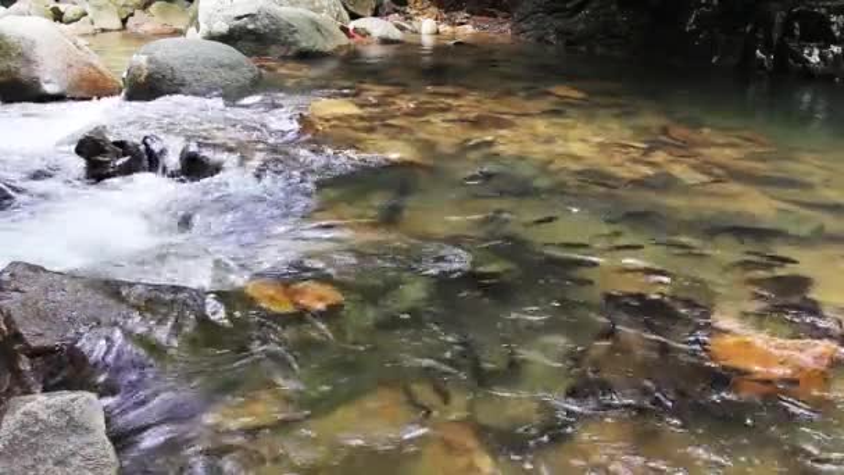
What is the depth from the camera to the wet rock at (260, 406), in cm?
249.2
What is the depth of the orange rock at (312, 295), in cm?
329.5
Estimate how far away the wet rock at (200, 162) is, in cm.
525.0
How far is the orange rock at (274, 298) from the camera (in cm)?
328.1
